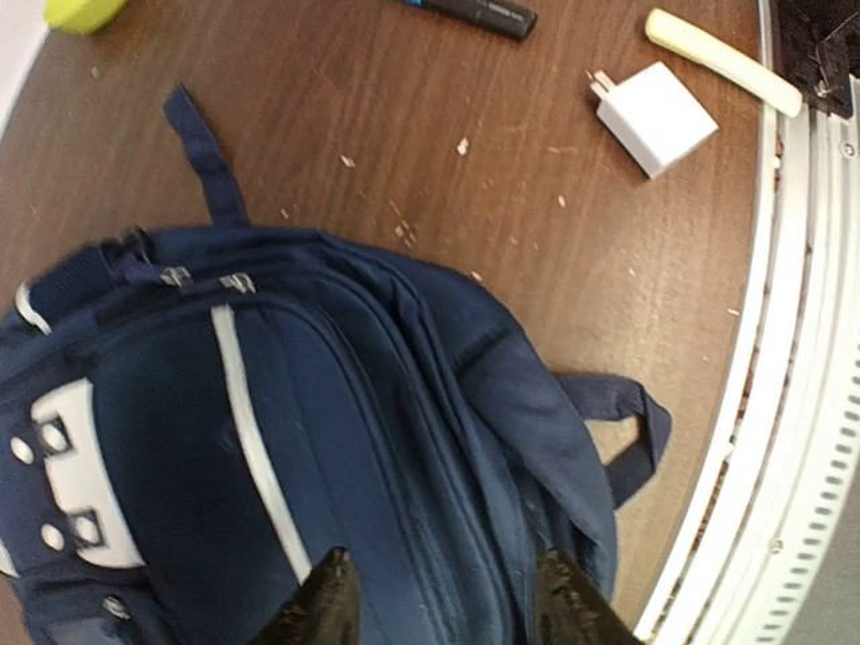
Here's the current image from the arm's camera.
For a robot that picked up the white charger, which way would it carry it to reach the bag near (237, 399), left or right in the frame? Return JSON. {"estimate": "left"}
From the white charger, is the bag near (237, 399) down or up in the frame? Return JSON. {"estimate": "down"}
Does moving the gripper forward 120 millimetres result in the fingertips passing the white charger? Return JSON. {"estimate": false}
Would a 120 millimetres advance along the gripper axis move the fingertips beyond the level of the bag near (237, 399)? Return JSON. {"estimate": true}
